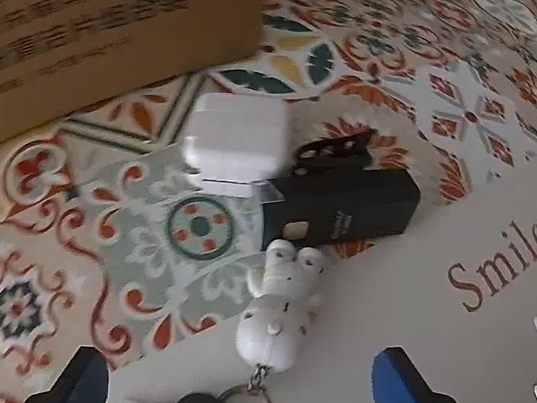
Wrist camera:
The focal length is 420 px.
- Seen from the camera, does reaching the white charger block located at (238, 140) from its right put the hand between the small black clip located at (333, 147) and the white charger block located at (238, 140)?
- yes
- Shove the small black clip located at (333, 147) toward the white charger block located at (238, 140): does it go left or right in this picture?
- left
